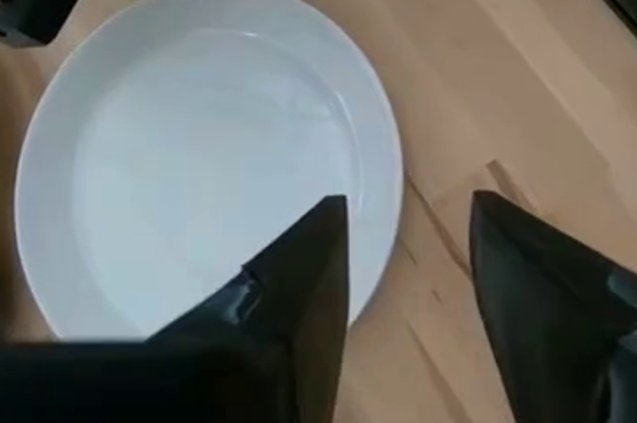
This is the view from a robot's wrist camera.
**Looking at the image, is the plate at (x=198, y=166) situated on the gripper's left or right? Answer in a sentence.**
Measured against the claw, the plate lies left.

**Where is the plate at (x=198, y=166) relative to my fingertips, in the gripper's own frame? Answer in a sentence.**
Move the gripper 10.4 cm left, 8.4 cm down and 21.5 cm forward.

